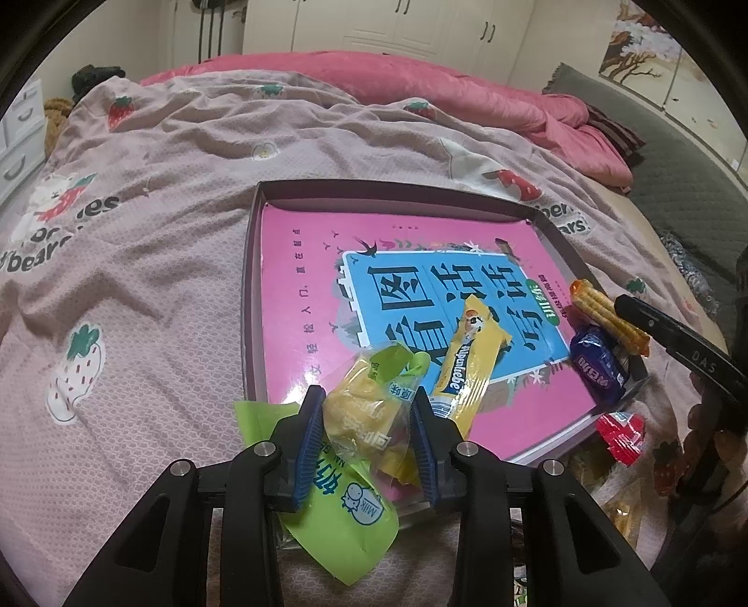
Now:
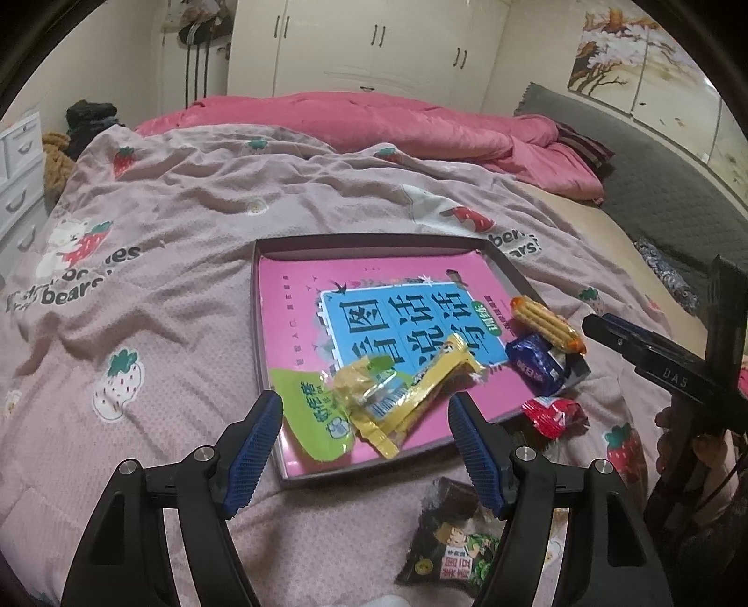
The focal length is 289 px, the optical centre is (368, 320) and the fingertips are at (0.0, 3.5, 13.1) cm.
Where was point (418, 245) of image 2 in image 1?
[462, 206]
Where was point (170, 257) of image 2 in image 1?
[153, 207]
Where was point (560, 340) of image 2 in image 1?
[626, 337]
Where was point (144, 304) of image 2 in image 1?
[109, 264]
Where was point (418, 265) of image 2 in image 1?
[462, 229]
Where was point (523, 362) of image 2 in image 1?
[587, 361]
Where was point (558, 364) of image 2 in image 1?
[623, 367]
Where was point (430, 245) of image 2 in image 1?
[475, 207]
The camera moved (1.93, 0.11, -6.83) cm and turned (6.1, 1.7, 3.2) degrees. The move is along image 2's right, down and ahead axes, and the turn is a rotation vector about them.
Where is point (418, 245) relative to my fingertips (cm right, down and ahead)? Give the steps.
Same point in image 1: (462, 206)
Lens distortion: too large to triangulate
Depth by eye ≈ 34.0 cm
Right of the camera ≈ 6.2 cm
Down from the camera ≈ -9.0 cm
Offset = (right, down, depth) - fingertips = (6.2, -9.0, 34.0) - (0.0, 3.5, 13.1) = (6.2, -12.5, 20.9) cm
Would the fingertips close on that exact spot? no
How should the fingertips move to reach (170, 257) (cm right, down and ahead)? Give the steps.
Same point in image 1: (153, 207)
Lens distortion: too large to triangulate
Depth by eye ≈ 24.9 cm
Right of the camera ≈ -20.8 cm
Down from the camera ≈ -6.6 cm
Offset = (right, down, depth) - fingertips = (-20.8, -6.6, 24.9) - (0.0, 3.5, 13.1) = (-20.8, -10.1, 11.8) cm
Would the fingertips close on that exact spot? no
